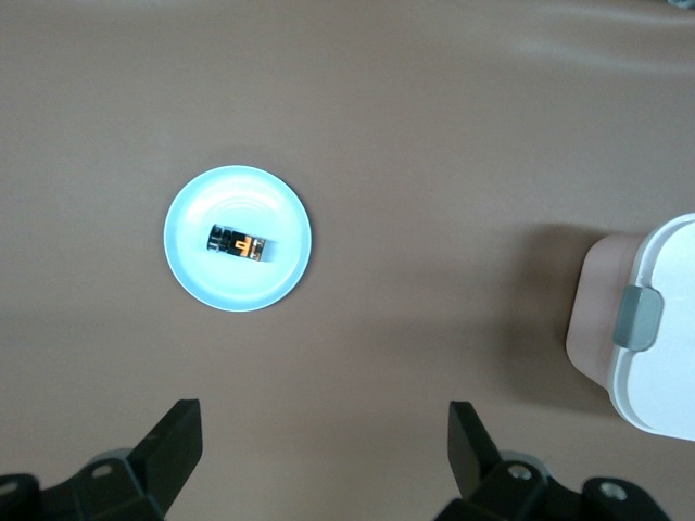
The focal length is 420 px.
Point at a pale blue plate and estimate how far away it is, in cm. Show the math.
Pixel: (196, 277)
Endpoints: (164, 233), (310, 244)
Size in pixels = sqrt((310 - 164)^2 + (244 - 233)^2) = 146 px
Actual size ≈ 18.7 cm
Depth = focal length * actual size / size in pixels = 420 * 18.7 / 146 = 53.8 cm
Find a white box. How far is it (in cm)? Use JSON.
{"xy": [665, 326], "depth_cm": 42.6}
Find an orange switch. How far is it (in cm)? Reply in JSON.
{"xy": [240, 243], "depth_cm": 51.9}
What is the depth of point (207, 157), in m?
0.542
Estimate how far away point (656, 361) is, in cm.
42.8
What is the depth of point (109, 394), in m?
0.562
